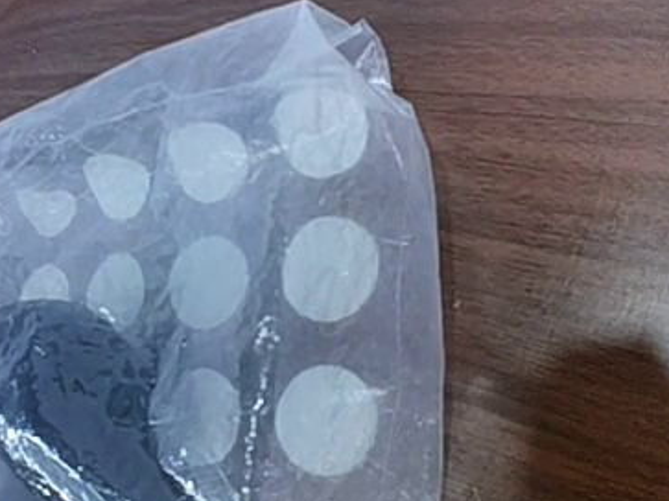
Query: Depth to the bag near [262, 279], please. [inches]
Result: The estimated depth of the bag near [262, 279] from the camera is 6.6 inches.
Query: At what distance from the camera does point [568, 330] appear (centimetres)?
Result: Point [568, 330] lies at roughly 13.8 centimetres from the camera.
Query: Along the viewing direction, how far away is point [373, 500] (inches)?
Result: The camera sees point [373, 500] at a depth of 5.6 inches.
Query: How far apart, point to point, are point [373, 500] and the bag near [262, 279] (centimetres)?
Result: The distance of point [373, 500] from the bag near [262, 279] is about 6.5 centimetres.
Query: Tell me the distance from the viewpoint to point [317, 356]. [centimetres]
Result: From the lens, point [317, 356] is about 15.7 centimetres away.
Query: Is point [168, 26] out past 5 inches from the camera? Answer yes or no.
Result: yes
